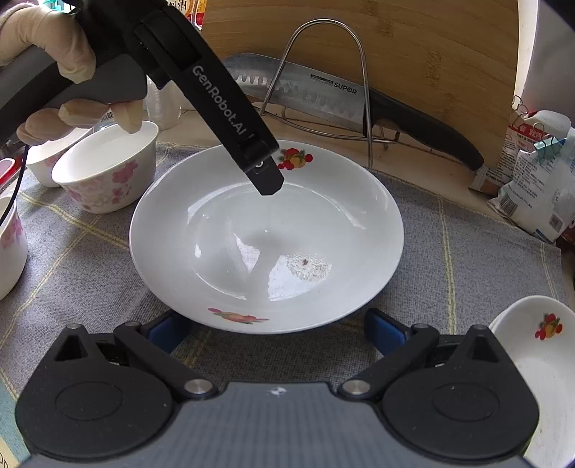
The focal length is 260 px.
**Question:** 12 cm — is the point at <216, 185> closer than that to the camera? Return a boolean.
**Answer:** False

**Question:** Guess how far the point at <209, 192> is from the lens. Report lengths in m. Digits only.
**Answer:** 0.211

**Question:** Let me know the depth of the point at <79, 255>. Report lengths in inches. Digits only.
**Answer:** 6.9

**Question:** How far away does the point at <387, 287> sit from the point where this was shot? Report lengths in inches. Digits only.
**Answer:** 6.5

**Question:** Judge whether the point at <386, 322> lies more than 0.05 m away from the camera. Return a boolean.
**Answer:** True

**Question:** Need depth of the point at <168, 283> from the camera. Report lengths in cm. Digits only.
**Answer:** 13.7

